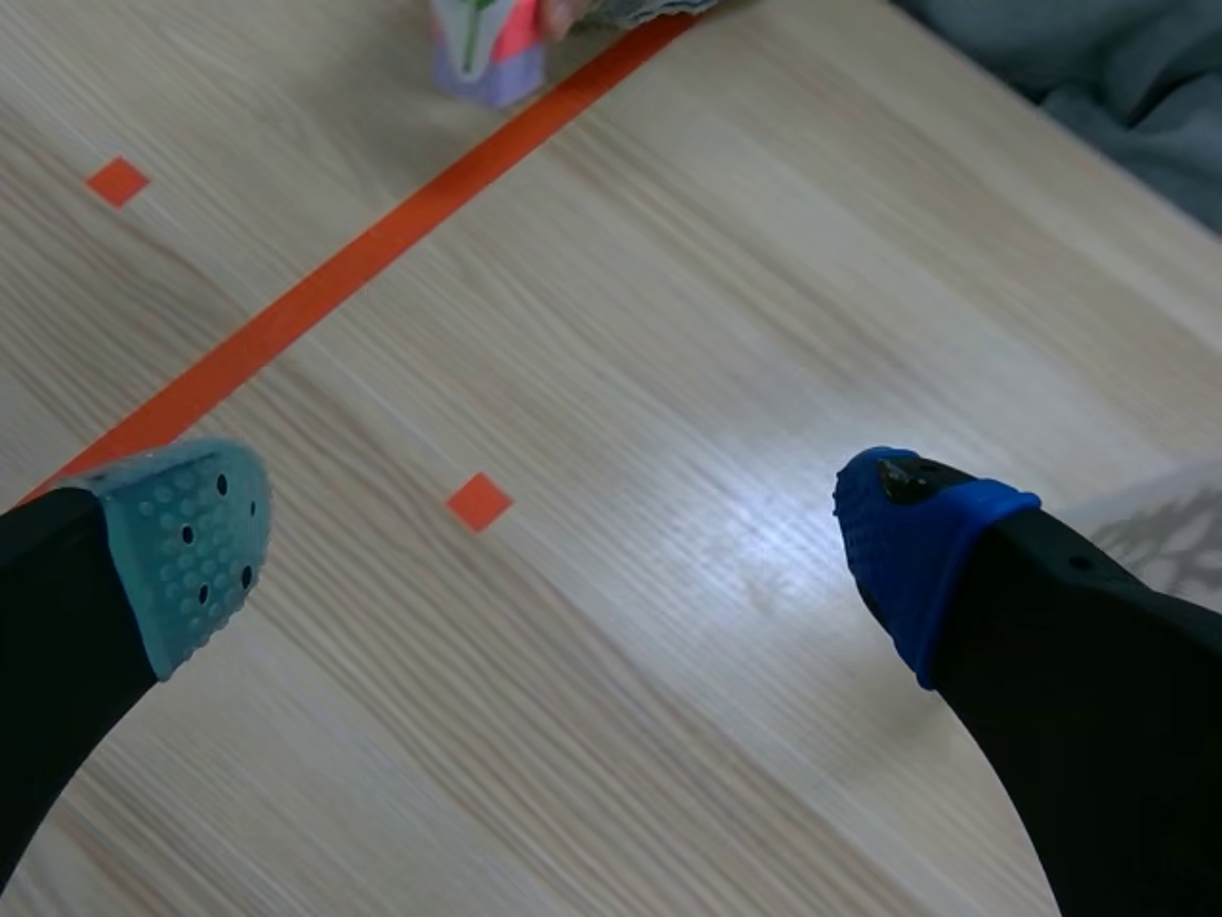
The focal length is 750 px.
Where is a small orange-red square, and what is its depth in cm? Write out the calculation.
Position in the image: (478, 501)
Opposite edges: (462, 520), (496, 486)
Size in the image = √((496 − 462)² + (520 − 486)²) = 48 px
Real size ≈ 1.9 cm
Depth = focal length × real size ÷ size in the image = 750 × 1.9 ÷ 48 = 29.7 cm
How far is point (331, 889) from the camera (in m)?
0.25
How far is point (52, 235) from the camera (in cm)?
31.4
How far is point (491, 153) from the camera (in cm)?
36.3
